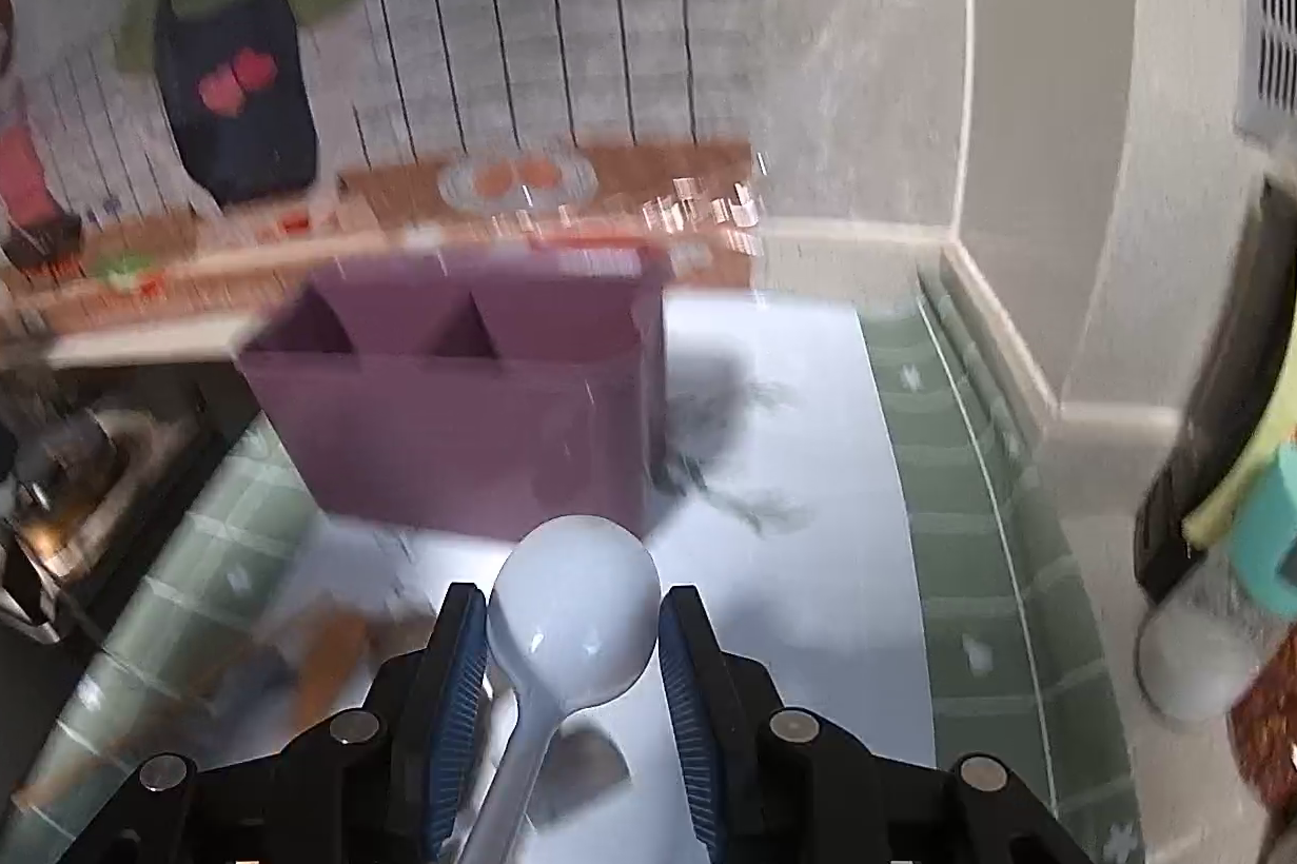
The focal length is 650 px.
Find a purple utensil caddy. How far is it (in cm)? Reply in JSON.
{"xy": [490, 390], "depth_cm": 23.4}
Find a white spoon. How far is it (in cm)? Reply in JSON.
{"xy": [572, 608], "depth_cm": 12.1}
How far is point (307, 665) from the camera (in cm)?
25.7
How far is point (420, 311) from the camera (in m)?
0.315
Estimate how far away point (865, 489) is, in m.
0.298
